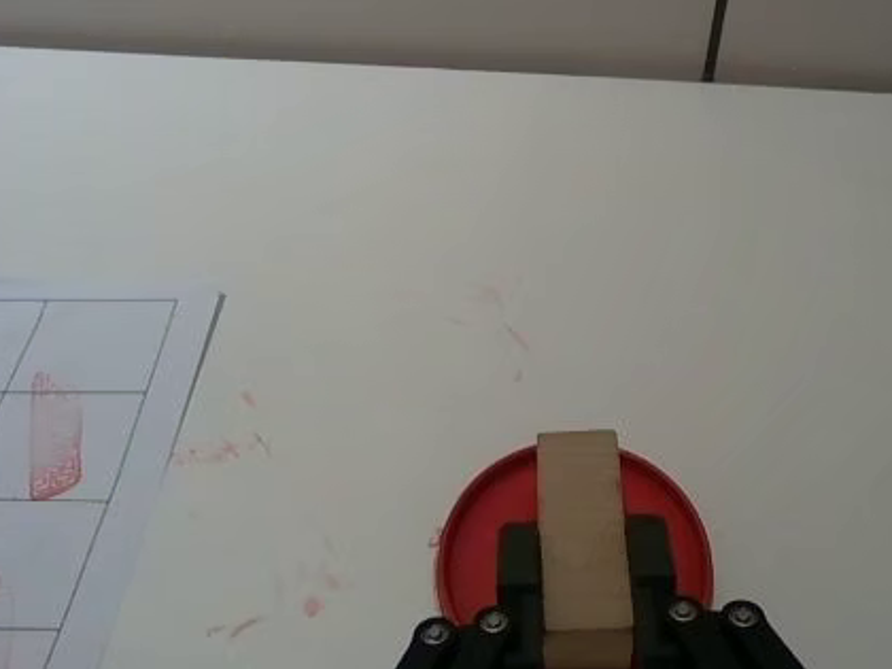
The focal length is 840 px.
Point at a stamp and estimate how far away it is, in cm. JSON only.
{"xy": [582, 504], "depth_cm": 16.9}
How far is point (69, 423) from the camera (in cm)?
24.2
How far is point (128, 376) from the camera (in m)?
0.25
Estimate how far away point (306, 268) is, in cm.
28.0
